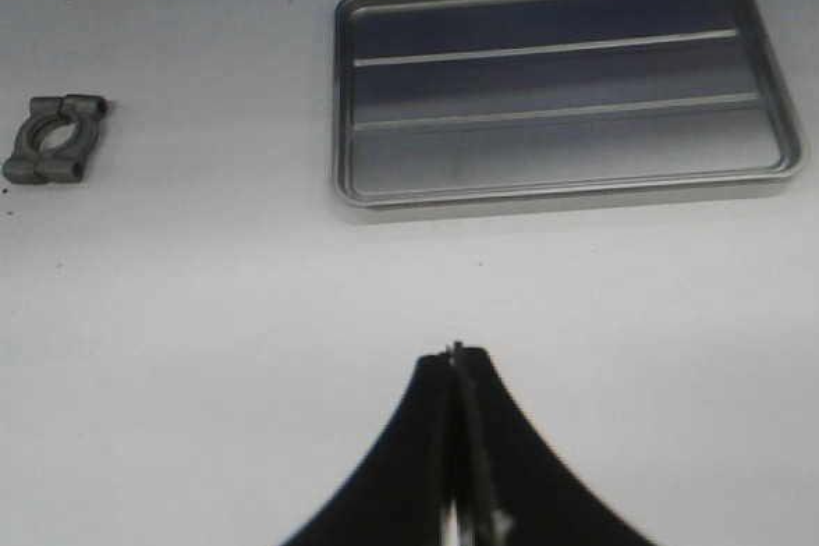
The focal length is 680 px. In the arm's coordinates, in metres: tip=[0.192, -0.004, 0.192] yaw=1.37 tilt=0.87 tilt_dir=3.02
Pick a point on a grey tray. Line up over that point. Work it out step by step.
Grey tray: pixel (614, 80)
Spot straight below the gripper: (499, 518)
Offset right in the picture: about 0.073 m
Offset up in the picture: about 0.216 m
Picture right, in the arm's axes = (cos(yaw), sin(yaw)) = (cos(1.37), sin(1.37)) = (0.199, 0.980)
Picture up, in the arm's axes = (-sin(yaw), cos(yaw)) = (-0.980, 0.199)
Move = offset right * picture right + offset up * picture up = 0.073 * (0.199, 0.980) + 0.216 * (-0.980, 0.199) = (-0.197, 0.115) m
New position = tip + move = (0.192, -0.004) + (-0.197, 0.115) = (-0.005, 0.111) m
Distance to move = sqrt((-0.197)^2 + 0.115^2) = 0.228 m
Lined up to begin with (within 0.02 m)? 0.228 >= 0.02, so no
